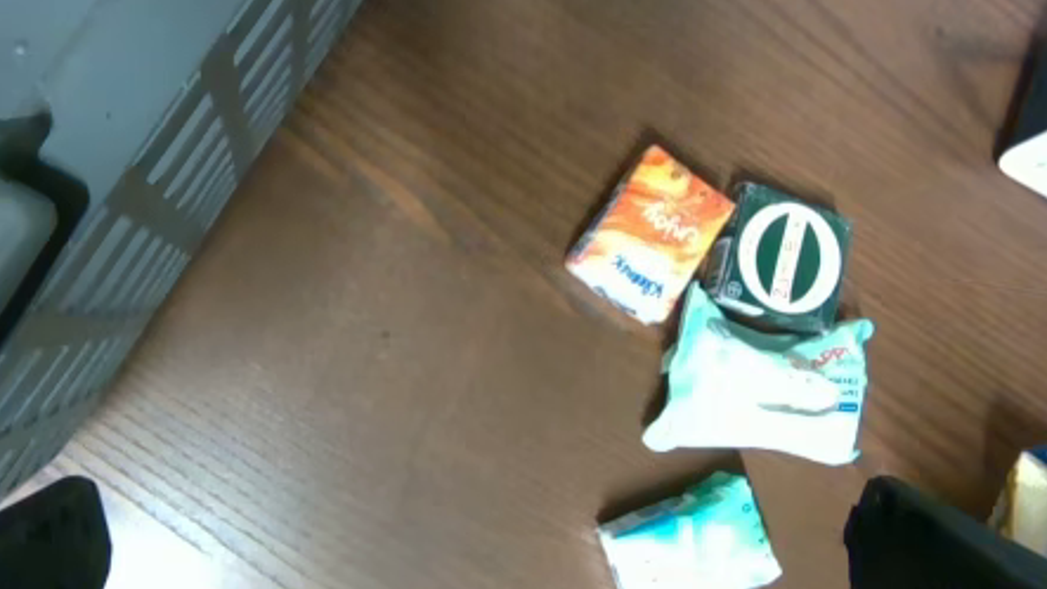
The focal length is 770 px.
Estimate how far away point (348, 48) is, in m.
0.39
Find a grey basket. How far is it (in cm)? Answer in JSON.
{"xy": [168, 74], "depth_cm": 10.8}
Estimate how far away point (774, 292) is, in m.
0.38
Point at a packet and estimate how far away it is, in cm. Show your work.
Pixel: (766, 389)
Edges: (668, 366), (862, 406)
Apparent size = sqrt((862 - 668)**2 + (406 - 366)**2) = 198 px
Physical size ~ 9.9 cm
Distance = focal length * physical size / apparent size = 770 * 9.9 / 198 = 38.5 cm
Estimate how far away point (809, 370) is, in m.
0.37
